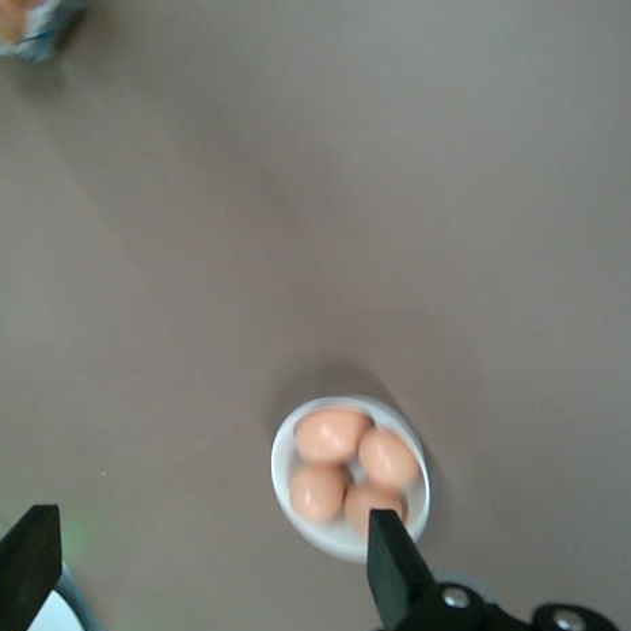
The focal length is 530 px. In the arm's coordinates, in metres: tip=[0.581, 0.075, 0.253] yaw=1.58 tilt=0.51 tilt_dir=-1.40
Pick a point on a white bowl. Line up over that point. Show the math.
White bowl: at (320, 536)
Spot straight below the gripper: (403, 347)
Gap right in the image ≈ -0.047 m
Gap up in the image ≈ -0.146 m
Image right, in the arm's axes = (cos(yaw), sin(yaw)) = (cos(1.58), sin(1.58)) = (-0.009, 1.000)
Image up, in the arm's axes = (-sin(yaw), cos(yaw)) = (-1.000, -0.009)
Move = gap right * image right + gap up * image up = -0.047 * (-0.009, 1.000) + (-0.146) * (-1.000, -0.009) = (0.146, -0.046) m
Target = tip + move = (0.581, 0.075) + (0.146, -0.046) = (0.727, 0.029) m
Distance to move = sqrt(0.146^2 + (-0.046)^2) = 0.153 m
Lined up to begin with (within 0.02 m)? 0.153 >= 0.02, so no
